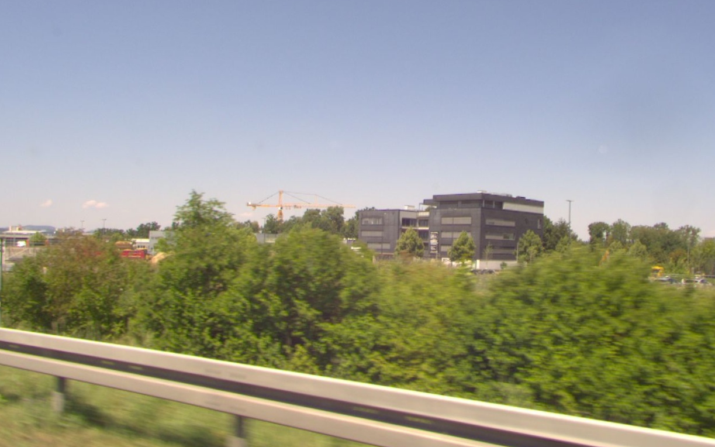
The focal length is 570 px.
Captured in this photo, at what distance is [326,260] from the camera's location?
16.9 m

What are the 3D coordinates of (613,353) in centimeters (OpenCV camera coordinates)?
(551, 267, 1203)

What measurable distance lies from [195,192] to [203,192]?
0.92 feet

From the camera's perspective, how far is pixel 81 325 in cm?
2454

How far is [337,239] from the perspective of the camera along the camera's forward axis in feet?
53.3

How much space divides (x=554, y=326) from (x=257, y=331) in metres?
9.13

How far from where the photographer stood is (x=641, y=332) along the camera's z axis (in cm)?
1173

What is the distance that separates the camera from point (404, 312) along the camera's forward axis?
15315 millimetres

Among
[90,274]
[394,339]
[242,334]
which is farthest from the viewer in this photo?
[90,274]

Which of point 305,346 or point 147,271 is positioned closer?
point 305,346

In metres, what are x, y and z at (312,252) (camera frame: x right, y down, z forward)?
(-1.26, 0.78, 16.18)

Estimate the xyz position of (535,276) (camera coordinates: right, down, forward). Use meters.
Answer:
(4.34, 1.24, 13.79)

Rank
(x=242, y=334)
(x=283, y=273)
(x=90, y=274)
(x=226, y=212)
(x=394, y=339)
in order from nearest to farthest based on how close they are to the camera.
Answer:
(x=394, y=339)
(x=283, y=273)
(x=242, y=334)
(x=226, y=212)
(x=90, y=274)

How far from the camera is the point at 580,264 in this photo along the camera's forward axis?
44.5 ft

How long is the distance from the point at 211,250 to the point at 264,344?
12.7 feet

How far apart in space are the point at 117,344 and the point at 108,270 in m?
3.18

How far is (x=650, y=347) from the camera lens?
11.7 m

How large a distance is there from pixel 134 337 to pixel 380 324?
11879mm

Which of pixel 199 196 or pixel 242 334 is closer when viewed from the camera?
pixel 242 334

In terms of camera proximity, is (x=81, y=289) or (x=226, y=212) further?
(x=81, y=289)

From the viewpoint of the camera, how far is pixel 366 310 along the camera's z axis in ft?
55.3

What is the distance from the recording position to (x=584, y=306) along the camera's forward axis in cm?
1273

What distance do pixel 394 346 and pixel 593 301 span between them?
5.41m
